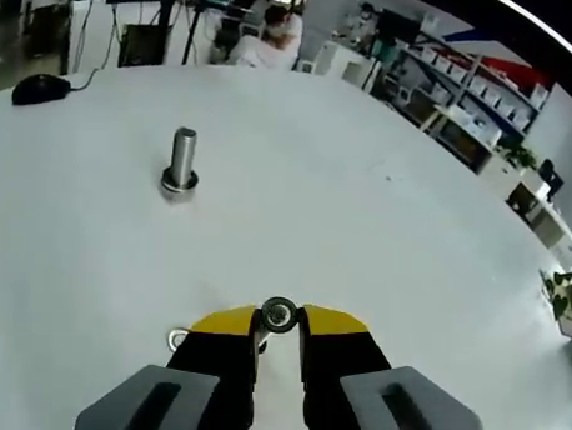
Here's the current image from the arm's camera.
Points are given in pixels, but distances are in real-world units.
* **pixel 456,118–pixel 478,61 distance:** 8.9 feet
* **measured depth of pixel 259,143:** 1.2 feet
* **pixel 259,143 distance from pixel 446,46:** 18.7 feet
* **pixel 451,59 vs pixel 456,118 depth delta:** 4.7 feet
* **pixel 364,319 depth (from camera):** 0.7 feet
* **camera depth of pixel 478,61:** 11.0 feet
